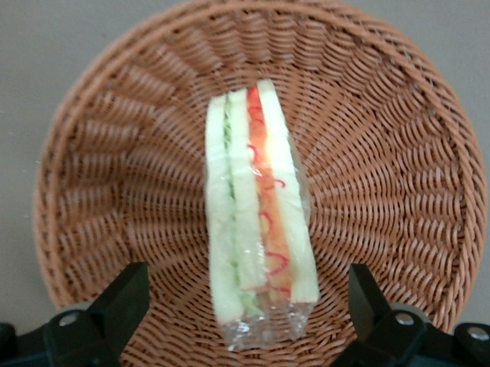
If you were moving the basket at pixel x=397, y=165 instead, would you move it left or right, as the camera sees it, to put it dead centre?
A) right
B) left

B)

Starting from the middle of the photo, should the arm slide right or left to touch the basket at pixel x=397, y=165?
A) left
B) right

B)

